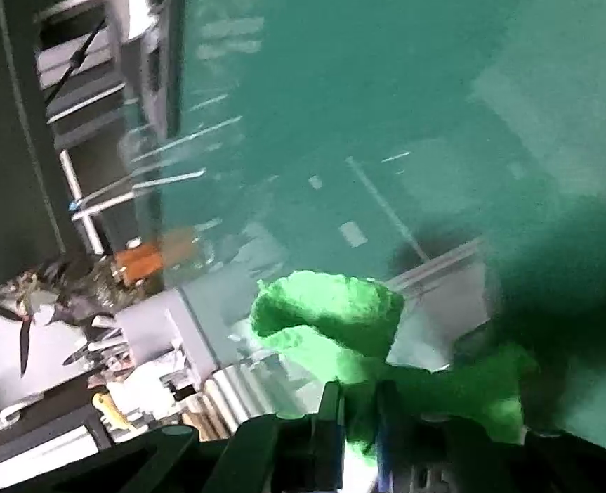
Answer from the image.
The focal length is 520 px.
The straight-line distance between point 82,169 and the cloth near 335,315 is one hundred sixty centimetres.
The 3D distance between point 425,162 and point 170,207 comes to forty-two centimetres.
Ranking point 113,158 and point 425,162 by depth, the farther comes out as point 113,158.
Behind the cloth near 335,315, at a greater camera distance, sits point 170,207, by forty-two centimetres.
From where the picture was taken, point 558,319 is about fifteen centimetres away.
